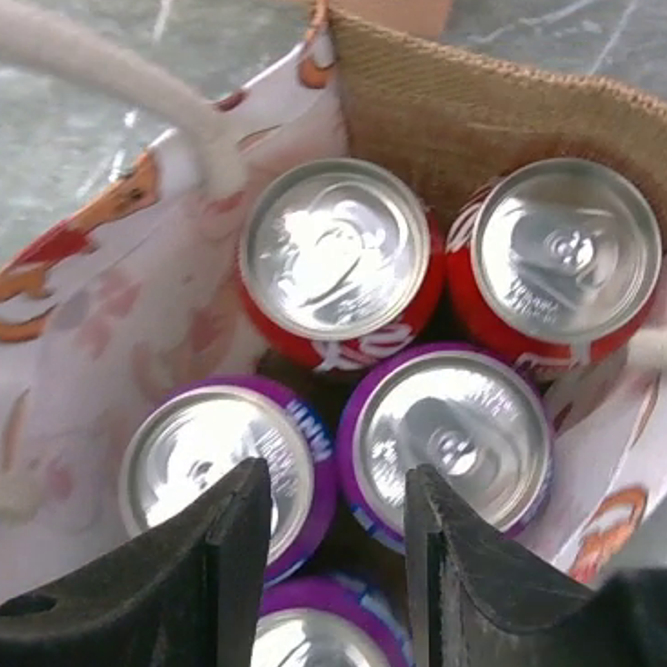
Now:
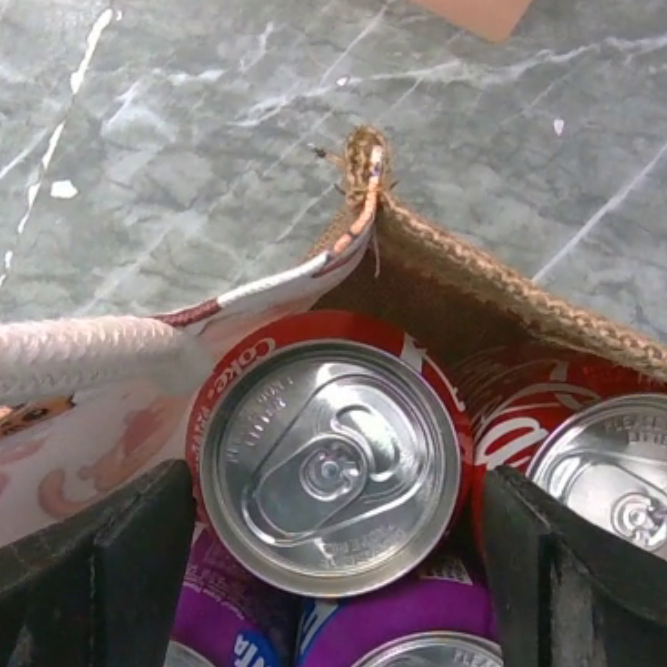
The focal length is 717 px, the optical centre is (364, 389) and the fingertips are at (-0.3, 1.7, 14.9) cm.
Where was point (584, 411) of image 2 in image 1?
[510, 182]
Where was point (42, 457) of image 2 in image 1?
[134, 324]
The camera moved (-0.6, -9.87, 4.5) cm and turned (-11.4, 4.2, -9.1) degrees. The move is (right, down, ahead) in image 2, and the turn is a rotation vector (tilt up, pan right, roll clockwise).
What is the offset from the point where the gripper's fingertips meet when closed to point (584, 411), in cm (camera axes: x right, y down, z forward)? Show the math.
In image 1: (510, 182)
Lens distortion: small
Corrected for the turn = (510, 182) rotated by (11.4, -4.2, 9.1) degrees = (510, 45)
Disparity in y = 45 - 411 = -366 px
Pixels from centre = 45 - 389 = -344 px
Depth = (focal length * move down - pixels from centre * move ahead) / disparity = (717 * (-9.87) - (-344) * 4.5) / (-366) = (-7076.79 - (-1548)) / (-366) = -5528.79 / (-366) = 15.1 cm
Right of the camera = (x - centre x) * depth / focal length = (584 - 364) * 15.1 / 717 = 4.6 cm
Down from the camera = (y - centre y) * depth / focal length = (411 - 389) * 15.1 / 717 = 0.5 cm
Offset = (right, down, depth) - fingertips = (4.6, 0.5, 15.1) - (-0.3, 1.7, 14.9) = (4.9, -1.2, 0.2) cm
Would closing now pinch that exact spot? maybe
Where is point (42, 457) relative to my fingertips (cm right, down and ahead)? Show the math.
In image 1: (134, 324)
Lens distortion: small
Corrected for the turn = (134, 324) rotated by (11.4, -4.2, 9.1) degrees = (89, 129)
Disparity in y = 129 - 457 = -328 px
Pixels from centre = 129 - 389 = -260 px
Depth = (focal length * move down - pixels from centre * move ahead) / disparity = (717 * (-9.87) - (-260) * 4.5) / (-328) = (-7076.79 - (-1170)) / (-328) = -5906.79 / (-328) = 18.0 cm
Right of the camera = (x - centre x) * depth / focal length = (42 - 364) * 18.0 / 717 = -8.1 cm
Down from the camera = (y - centre y) * depth / focal length = (457 - 389) * 18.0 / 717 = 1.7 cm
Offset = (right, down, depth) - fingertips = (-8.1, 1.7, 18.0) - (-0.3, 1.7, 14.9) = (-7.8, 0.0, 3.1) cm
Would closing now pinch that exact spot? no
